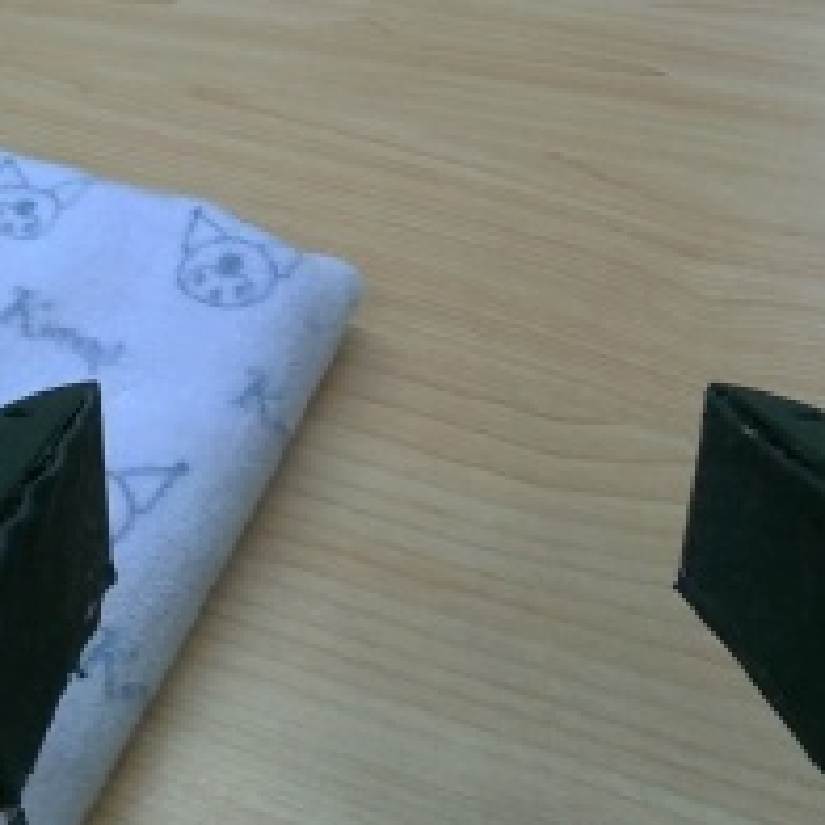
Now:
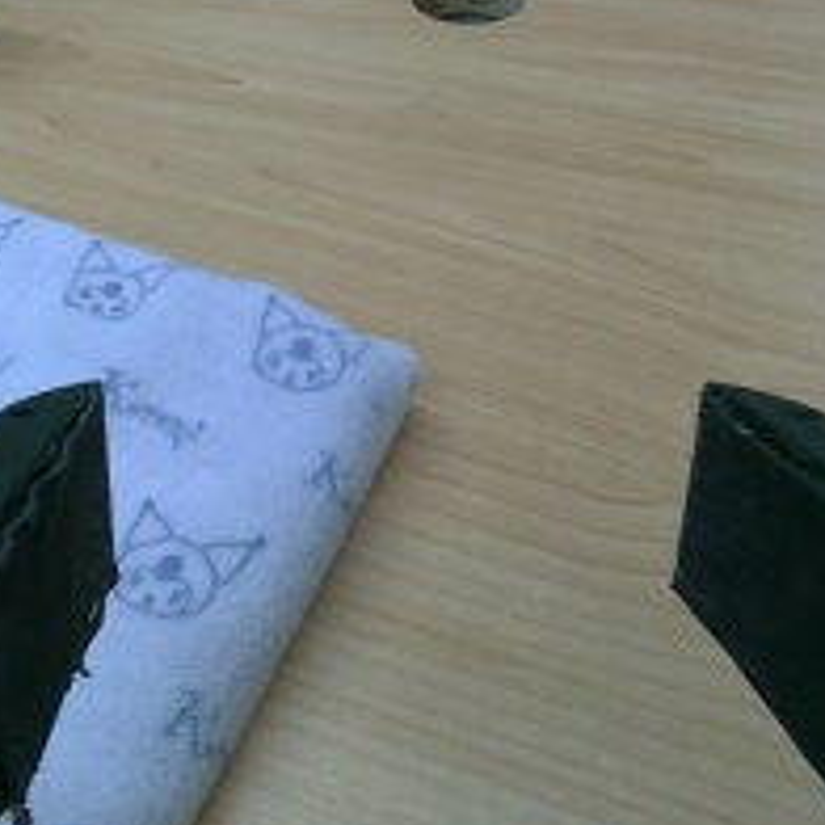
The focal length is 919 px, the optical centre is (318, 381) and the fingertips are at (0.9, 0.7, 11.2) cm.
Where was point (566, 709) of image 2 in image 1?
[516, 637]
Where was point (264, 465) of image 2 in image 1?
[187, 386]
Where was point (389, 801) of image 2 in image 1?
[327, 739]
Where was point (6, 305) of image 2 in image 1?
out of view
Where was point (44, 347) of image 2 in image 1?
out of view
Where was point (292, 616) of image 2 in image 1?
[220, 547]
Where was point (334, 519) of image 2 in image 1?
[265, 443]
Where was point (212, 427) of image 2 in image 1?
[132, 348]
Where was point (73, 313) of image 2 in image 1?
out of view
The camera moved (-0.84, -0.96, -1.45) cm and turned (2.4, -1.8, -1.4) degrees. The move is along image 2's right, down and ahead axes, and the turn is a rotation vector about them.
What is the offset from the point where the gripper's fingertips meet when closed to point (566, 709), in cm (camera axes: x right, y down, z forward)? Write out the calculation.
Same point in image 1: (516, 637)
Lens distortion: small
Without the rotation = (516, 637) rotated by (-2.4, 1.8, 1.4) degrees = (542, 686)
Disparity in x = 542 − 566 = -24 px
Pixels from centre = 542 − 318 = 224 px
Depth = (focal length × move right − pixels from centre × move ahead) / disparity = (919 × (-0.84) − 224 × (-1.45)) / (-24) = (-771.96 − (-324.8)) / (-24) = -447.16 / (-24) = 18.6 cm
Right of the camera = (x − centre x) × depth / focal length = (566 − 318) × 18.6 / 919 = 5.0 cm
Down from the camera = (y − centre y) × depth / focal length = (709 − 381) × 18.6 / 919 = 6.6 cm
From the fingertips = (right, down, depth) − fingertips = (5.0, 6.6, 18.6) − (0.9, 0.7, 11.2) = (4.1, 5.9, 7.4) cm
Is that point where the fingertips would close? no
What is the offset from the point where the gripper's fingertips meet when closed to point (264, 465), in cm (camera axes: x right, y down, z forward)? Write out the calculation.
Same point in image 1: (187, 386)
Lens distortion: small
Without the rotation = (187, 386) rotated by (-2.4, 1.8, 1.4) degrees = (216, 422)
Disparity in x = 216 − 264 = -48 px
Pixels from centre = 216 − 318 = -102 px
Depth = (focal length × move right − pixels from centre × move ahead) / disparity = (919 × (-0.84) − (-102) × (-1.45)) / (-48) = (-771.96 − 147.9) / (-48) = -919.86 / (-48) = 19.2 cm
Right of the camera = (x − centre x) × depth / focal length = (264 − 318) × 19.2 / 919 = -1.1 cm
Down from the camera = (y − centre y) × depth / focal length = (465 − 381) × 19.2 / 919 = 1.8 cm
From the fingertips = (right, down, depth) − fingertips = (-1.1, 1.8, 19.2) − (0.9, 0.7, 11.2) = (-2.0, 1.1, 8.0) cm
Is that point where the fingertips would close? no
